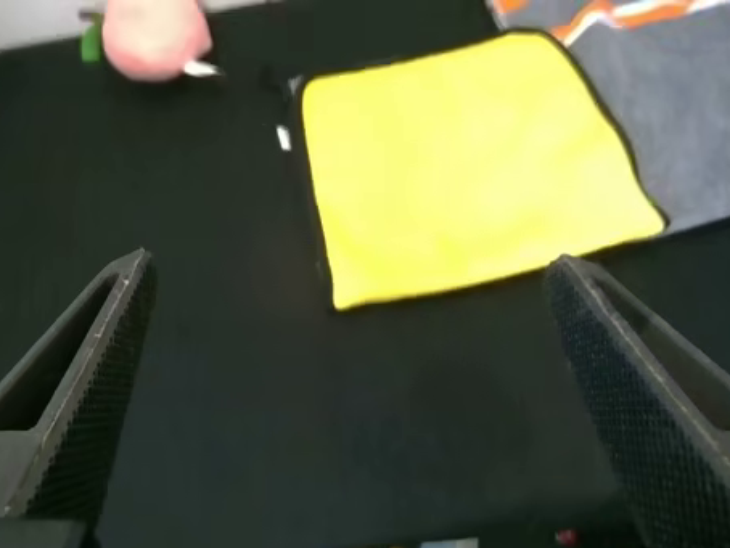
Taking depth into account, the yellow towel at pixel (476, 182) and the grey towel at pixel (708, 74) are 10.7 inches apart.
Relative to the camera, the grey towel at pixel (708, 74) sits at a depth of 20.3 inches.
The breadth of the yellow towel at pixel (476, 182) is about 11.3 inches.
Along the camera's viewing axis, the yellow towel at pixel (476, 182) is 19.1 inches out.
